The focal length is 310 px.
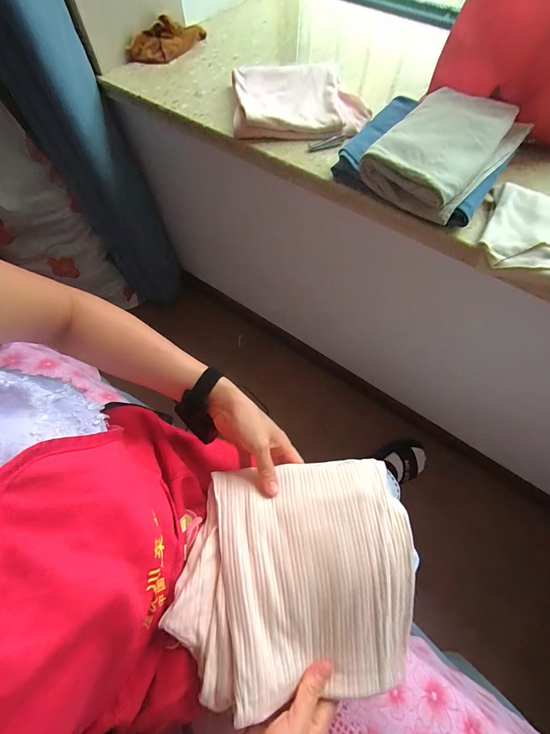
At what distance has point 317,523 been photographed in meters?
0.351

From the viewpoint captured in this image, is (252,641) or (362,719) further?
(362,719)

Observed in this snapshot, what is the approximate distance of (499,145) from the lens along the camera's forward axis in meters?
0.477

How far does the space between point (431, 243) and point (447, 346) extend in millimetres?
508

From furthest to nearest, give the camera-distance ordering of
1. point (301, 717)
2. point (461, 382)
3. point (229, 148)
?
point (461, 382)
point (229, 148)
point (301, 717)

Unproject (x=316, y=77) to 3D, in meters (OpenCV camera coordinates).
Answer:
(0.082, -0.571, 0.610)

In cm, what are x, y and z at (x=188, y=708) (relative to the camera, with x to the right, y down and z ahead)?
(-9.0, 35.5, 32.2)

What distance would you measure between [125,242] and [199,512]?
980mm

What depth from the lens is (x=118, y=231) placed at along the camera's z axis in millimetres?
1003

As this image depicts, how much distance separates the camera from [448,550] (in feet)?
3.312

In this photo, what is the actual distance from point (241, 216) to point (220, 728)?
100.7 centimetres

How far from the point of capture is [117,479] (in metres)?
0.269

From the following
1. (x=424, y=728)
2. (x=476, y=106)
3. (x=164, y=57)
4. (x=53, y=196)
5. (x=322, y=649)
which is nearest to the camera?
(x=322, y=649)

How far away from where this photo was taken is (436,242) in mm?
514

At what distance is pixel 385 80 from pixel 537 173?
0.860 m

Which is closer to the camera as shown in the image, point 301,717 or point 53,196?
point 301,717

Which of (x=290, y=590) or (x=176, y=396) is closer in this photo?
(x=290, y=590)

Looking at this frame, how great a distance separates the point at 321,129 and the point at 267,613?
74.6 centimetres

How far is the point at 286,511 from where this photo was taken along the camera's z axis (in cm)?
36.2

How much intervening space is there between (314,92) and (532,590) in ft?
4.565

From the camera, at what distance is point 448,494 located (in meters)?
1.056

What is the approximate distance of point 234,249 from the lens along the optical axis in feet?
3.318

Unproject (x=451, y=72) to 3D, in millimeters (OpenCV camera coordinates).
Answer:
(318, -531, 557)
